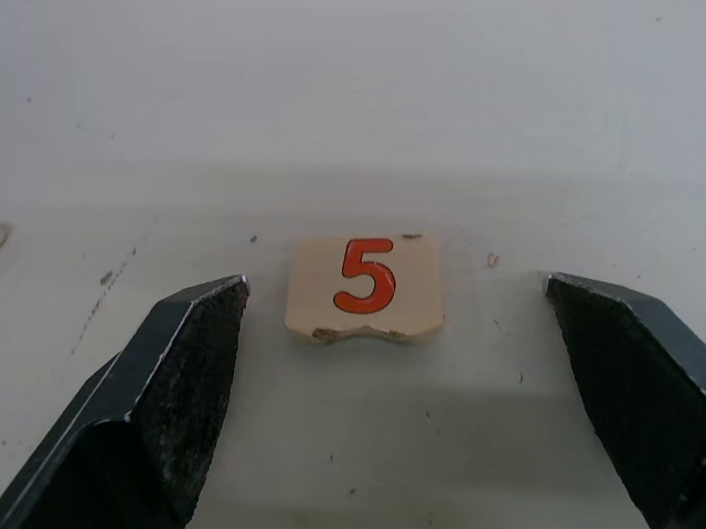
(1) How far does the camera sit from pixel (352,504)?
Solution: about 0.078 meters
(2) is pixel (431,451) closer than 0.14 meters to the camera
Reply YES or NO.
Solution: YES
(3) Need the closer of pixel (252,332) and pixel (171,330) to the camera.
Solution: pixel (171,330)
